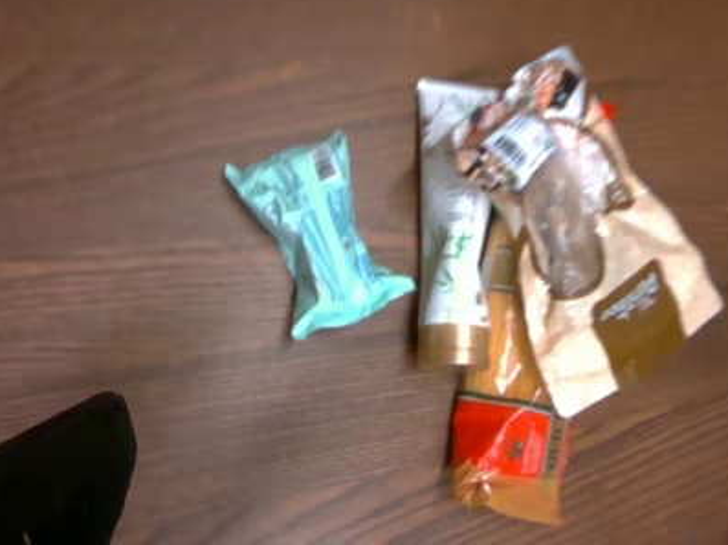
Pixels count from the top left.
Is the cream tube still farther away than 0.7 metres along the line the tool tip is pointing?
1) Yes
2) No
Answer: 2) No
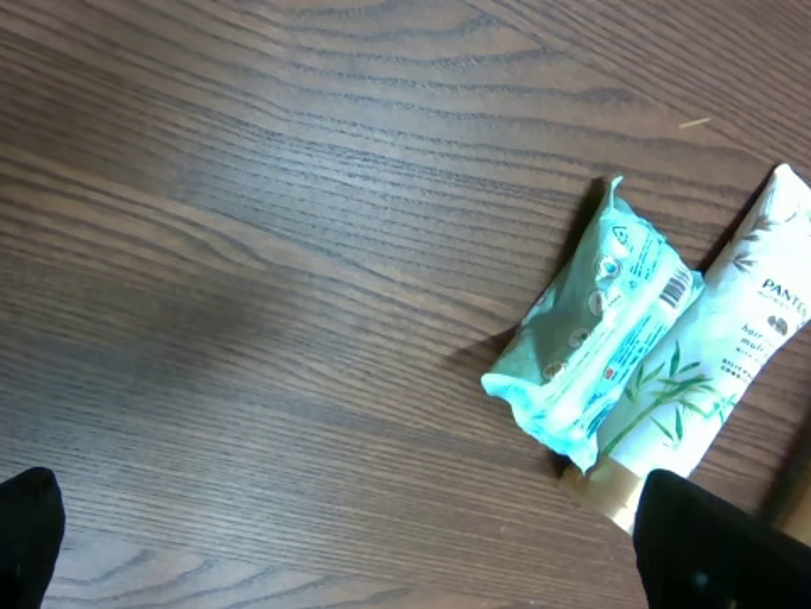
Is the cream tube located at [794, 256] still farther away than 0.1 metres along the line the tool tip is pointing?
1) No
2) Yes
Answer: 2) Yes
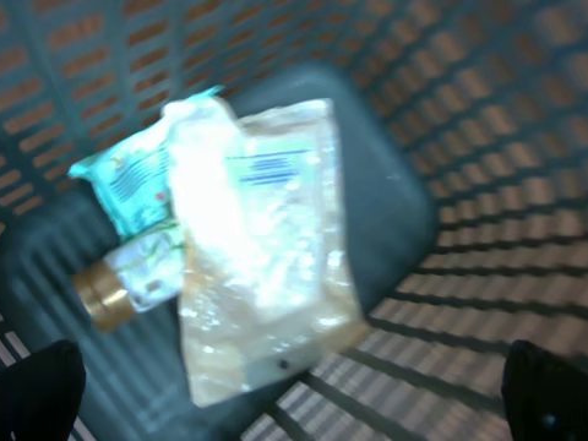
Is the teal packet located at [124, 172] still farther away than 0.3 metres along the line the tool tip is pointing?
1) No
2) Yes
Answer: 1) No
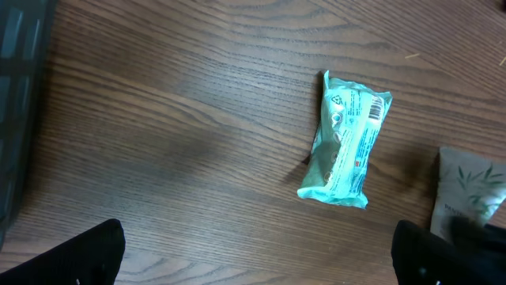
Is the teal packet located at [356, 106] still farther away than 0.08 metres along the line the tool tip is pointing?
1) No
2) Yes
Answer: 2) Yes
